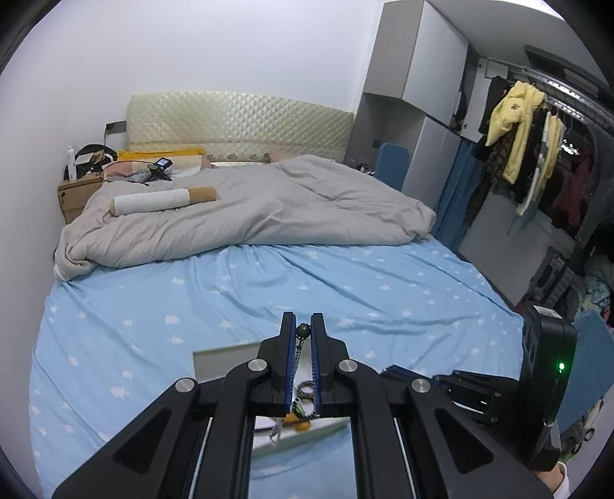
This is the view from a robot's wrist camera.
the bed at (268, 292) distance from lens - 24 in
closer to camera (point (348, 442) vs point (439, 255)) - Point (348, 442)
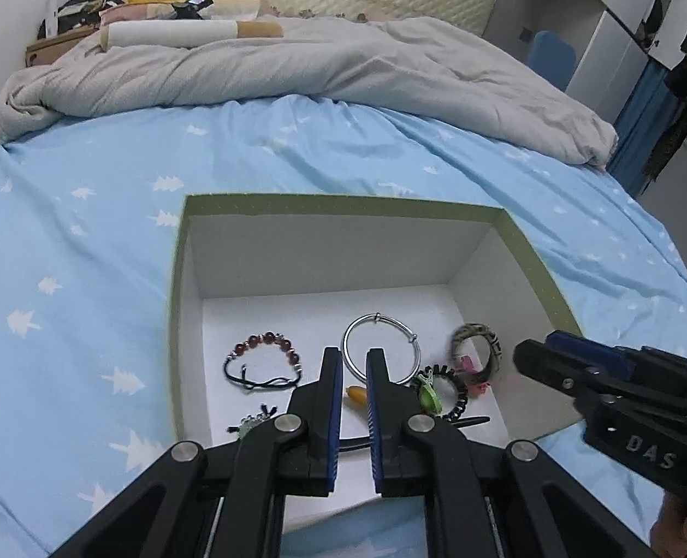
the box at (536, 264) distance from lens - 9 in
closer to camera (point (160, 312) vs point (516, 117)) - Point (160, 312)
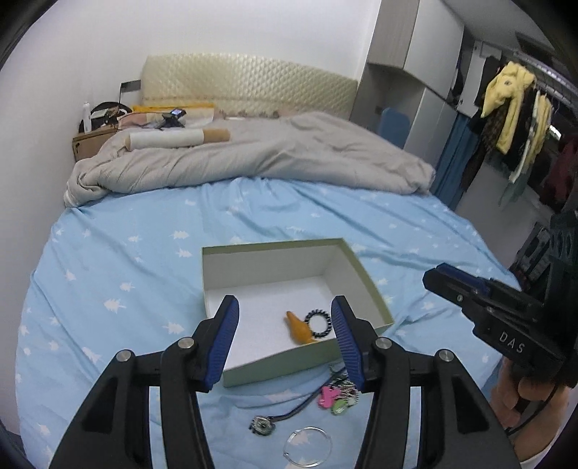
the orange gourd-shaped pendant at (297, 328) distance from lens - 13 in
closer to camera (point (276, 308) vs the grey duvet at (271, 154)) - Point (276, 308)
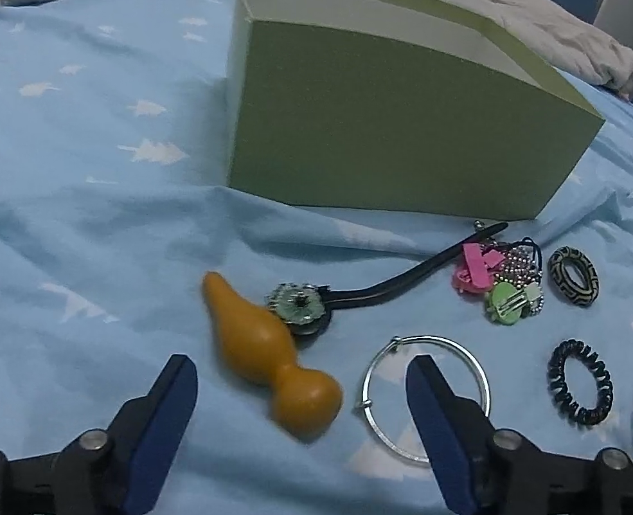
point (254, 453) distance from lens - 5 in
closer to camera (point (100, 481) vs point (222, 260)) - Point (100, 481)
